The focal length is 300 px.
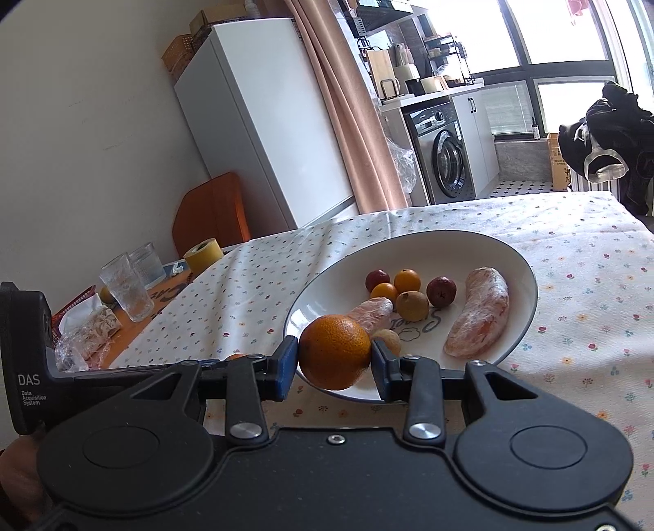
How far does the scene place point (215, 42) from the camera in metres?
0.803

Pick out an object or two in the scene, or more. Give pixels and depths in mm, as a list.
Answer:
- plate (527, 286): 191 mm

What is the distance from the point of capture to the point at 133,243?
117.1 cm

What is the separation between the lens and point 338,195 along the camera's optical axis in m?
1.238

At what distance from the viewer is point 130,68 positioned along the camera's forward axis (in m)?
0.987

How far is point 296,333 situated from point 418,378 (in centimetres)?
17.9

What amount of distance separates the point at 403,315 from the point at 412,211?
0.919 ft

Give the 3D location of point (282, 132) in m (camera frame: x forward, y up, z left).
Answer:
(1.024, 0.497, 0.193)

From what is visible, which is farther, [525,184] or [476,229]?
[525,184]

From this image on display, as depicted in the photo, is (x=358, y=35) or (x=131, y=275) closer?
(x=131, y=275)

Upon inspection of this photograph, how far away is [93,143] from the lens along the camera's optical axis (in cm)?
96.3

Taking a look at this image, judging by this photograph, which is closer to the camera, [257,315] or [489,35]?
[257,315]

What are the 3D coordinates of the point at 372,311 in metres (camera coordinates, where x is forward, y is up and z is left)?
(0.248, -0.034, -0.030)

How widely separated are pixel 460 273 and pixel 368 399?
16.6cm

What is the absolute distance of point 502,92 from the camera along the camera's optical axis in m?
2.046

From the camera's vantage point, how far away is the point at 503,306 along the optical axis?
0.192 meters

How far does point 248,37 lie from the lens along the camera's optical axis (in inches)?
33.64

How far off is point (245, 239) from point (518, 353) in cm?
106.1
